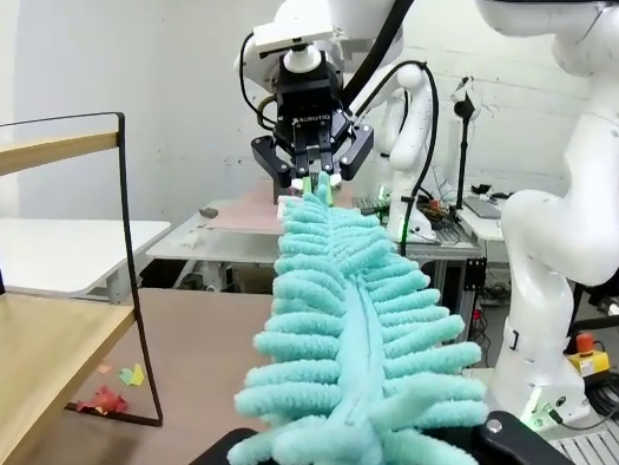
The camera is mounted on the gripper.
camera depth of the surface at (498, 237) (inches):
63.0
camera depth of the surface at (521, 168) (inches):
119.2
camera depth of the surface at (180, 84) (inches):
117.4
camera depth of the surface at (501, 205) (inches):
84.1
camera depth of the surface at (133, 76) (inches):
97.4
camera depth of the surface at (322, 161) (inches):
15.4
